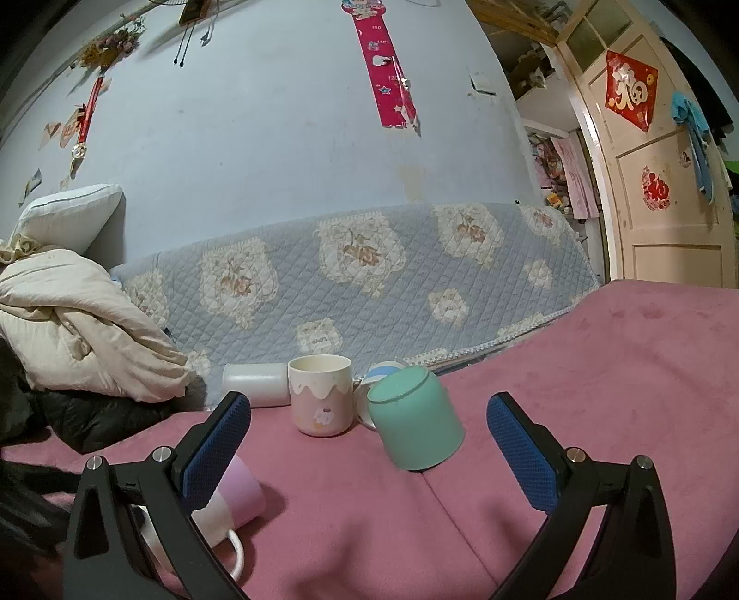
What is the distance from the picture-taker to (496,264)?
2.167 ft

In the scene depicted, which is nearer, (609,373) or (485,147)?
(609,373)

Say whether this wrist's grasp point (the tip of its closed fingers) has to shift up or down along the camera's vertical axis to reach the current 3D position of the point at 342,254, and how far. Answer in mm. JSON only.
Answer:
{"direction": "up", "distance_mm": 163}

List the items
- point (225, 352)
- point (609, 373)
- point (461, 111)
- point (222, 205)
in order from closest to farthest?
1. point (609, 373)
2. point (225, 352)
3. point (222, 205)
4. point (461, 111)

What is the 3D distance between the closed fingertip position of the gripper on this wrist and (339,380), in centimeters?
21.2

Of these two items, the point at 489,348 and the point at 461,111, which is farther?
the point at 461,111

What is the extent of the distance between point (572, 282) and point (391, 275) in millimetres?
540

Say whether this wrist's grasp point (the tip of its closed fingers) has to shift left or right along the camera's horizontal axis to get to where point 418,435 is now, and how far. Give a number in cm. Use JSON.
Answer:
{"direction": "right", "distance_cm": 4.8}

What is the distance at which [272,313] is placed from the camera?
586 millimetres

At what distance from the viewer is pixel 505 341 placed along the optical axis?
22.83 inches

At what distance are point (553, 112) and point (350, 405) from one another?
3157 mm

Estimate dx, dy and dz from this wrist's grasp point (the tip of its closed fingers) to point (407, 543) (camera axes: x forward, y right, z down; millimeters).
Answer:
(30, 28, 138)

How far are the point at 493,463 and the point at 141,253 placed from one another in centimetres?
93.3

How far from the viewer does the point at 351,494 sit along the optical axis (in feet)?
0.74

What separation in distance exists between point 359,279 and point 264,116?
0.57 metres

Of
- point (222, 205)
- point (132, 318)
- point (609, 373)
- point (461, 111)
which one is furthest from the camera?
point (461, 111)

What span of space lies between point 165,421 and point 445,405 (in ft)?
1.44

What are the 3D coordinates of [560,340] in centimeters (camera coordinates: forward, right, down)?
(46.2, 37.2, 5.7)

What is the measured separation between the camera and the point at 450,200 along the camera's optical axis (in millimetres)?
754

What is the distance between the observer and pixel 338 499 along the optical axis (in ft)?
0.72

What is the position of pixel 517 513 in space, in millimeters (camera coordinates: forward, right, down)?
(159, 117, 159)

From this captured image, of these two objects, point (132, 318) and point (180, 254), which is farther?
point (180, 254)

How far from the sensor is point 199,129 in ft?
2.00

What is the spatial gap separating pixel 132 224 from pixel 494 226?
105.2cm

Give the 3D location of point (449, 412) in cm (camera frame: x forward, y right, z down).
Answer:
(27.3, 8.3, 10.5)

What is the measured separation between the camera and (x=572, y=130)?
2.12m

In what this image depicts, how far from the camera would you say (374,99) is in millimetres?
688
